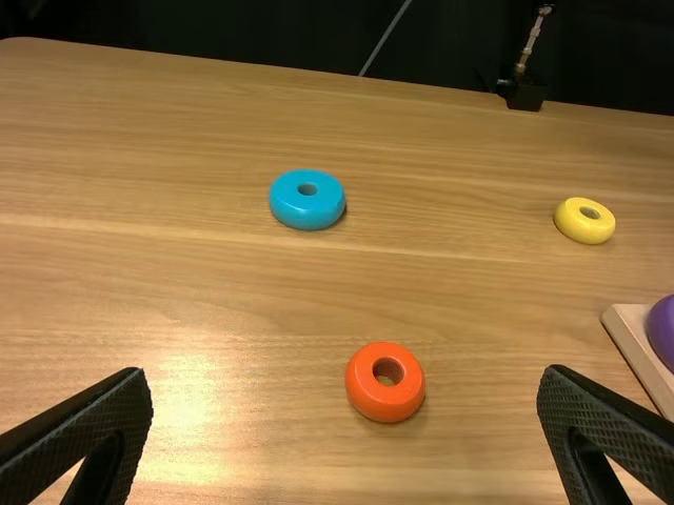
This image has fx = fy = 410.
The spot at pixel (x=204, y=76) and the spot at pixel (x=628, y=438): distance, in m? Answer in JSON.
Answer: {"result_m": 0.553}
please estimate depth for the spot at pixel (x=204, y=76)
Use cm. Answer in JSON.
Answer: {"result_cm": 51.0}
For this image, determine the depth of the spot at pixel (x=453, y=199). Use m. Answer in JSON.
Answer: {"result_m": 0.379}
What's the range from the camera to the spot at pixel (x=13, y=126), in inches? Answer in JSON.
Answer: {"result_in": 14.8}
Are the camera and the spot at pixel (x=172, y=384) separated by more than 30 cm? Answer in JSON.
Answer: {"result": false}
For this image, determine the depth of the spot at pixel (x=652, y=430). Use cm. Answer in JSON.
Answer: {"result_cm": 6.1}
